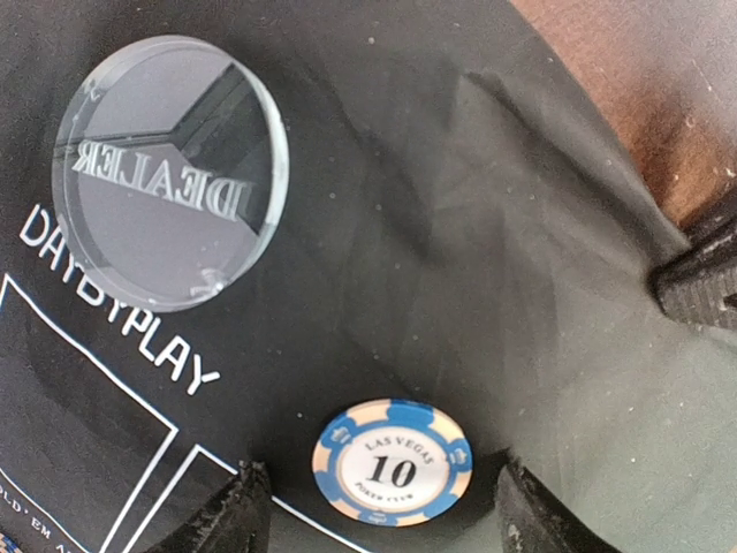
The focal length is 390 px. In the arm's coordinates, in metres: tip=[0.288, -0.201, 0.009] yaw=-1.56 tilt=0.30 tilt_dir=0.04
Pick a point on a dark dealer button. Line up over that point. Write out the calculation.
Dark dealer button: at (173, 152)
Spot straight below the gripper: (382, 486)
Gap right in the image ≈ -0.046 m
Gap up in the image ≈ 0.085 m
Image right, in the arm's axes = (cos(yaw), sin(yaw)) = (cos(-1.56), sin(-1.56)) = (0.011, -1.000)
Image up, in the arm's axes = (-sin(yaw), cos(yaw)) = (1.000, 0.011)
Move = gap right × image right + gap up × image up = -0.046 × (0.011, -1.000) + 0.085 × (1.000, 0.011) = (0.084, 0.047) m
Target = tip + move = (0.288, -0.201) + (0.084, 0.047) = (0.372, -0.154) m
Distance to move = √(0.084² + 0.047²) = 0.096 m
Lined up to begin with (within 0.02 m)? 0.096 ≥ 0.02, so no
